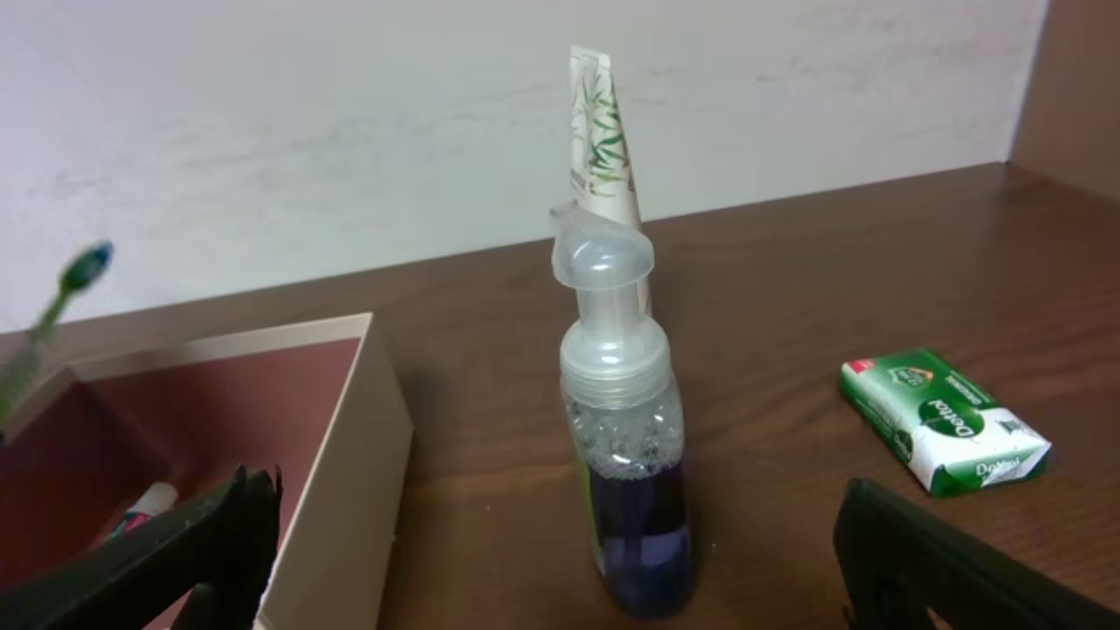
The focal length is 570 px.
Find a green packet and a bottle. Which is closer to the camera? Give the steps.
Green packet: pixel (966, 447), depth ≈ 27.2 cm
Bottle: pixel (616, 370), depth ≈ 19.3 cm
Comparison: 19.3 < 27.2
Closer to the camera: bottle
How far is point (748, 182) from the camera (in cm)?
60.2
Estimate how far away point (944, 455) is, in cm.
27.1
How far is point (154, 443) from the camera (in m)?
0.37
